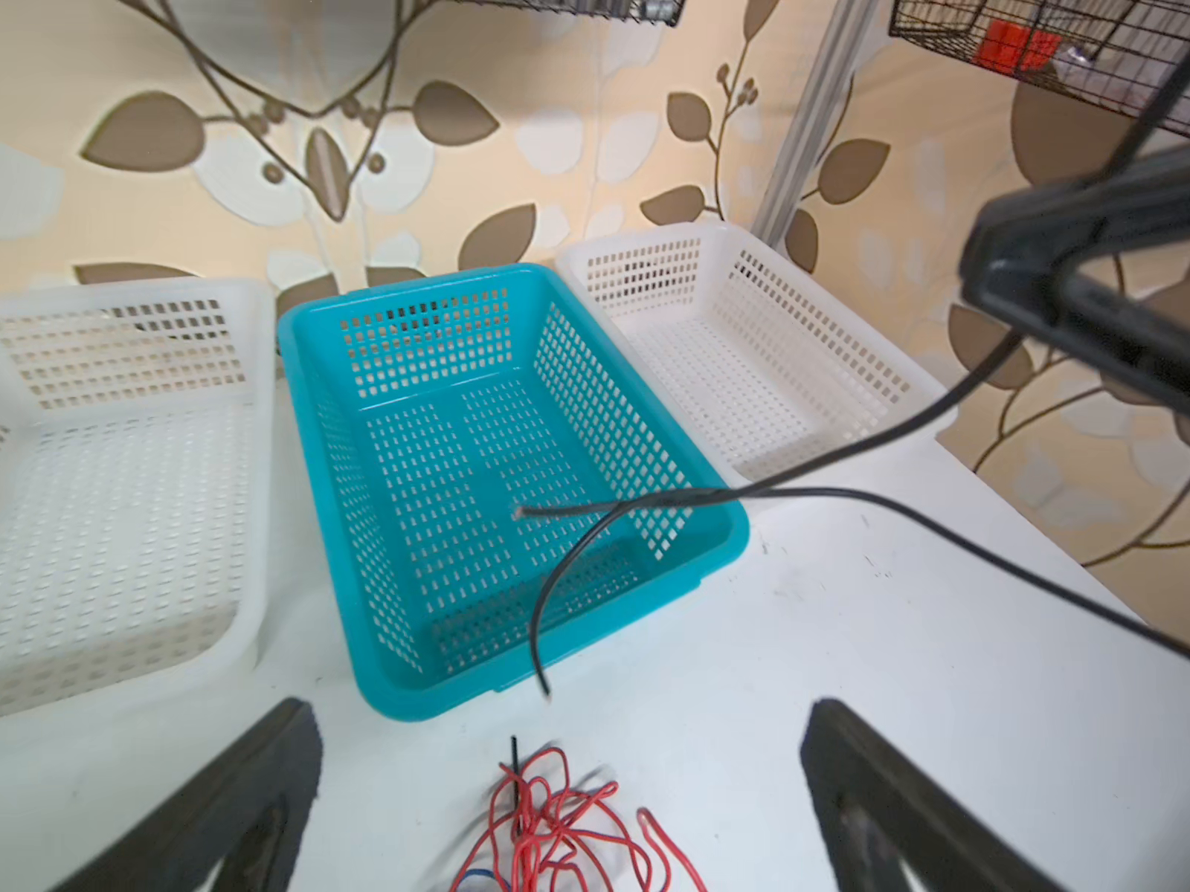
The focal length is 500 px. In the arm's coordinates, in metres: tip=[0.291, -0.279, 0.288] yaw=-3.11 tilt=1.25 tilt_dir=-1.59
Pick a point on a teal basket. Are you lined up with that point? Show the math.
Teal basket: pixel (410, 293)
Going straight down, the gripper lands at: (498, 886)
Gap right in the picture ≈ -0.121 m
Gap up in the picture ≈ 0.392 m
Picture right, in the arm's axes = (cos(yaw), sin(yaw)) = (cos(-3.11), sin(-3.11)) = (-1.000, -0.032)
Picture up, in the arm's axes = (-sin(yaw), cos(yaw)) = (0.032, -1.000)
Move = gap right · picture right + gap up · picture up = -0.121 · (-1.000, -0.032) + 0.392 · (0.032, -1.000) = (0.134, -0.388) m
Goal = tip + move = (0.291, -0.279) + (0.134, -0.388) = (0.425, -0.667) m
Length of the move = √(0.134² + (-0.388)²) = 0.410 m
Lined up (within 0.02 m)? 0.410 ≥ 0.02, so no
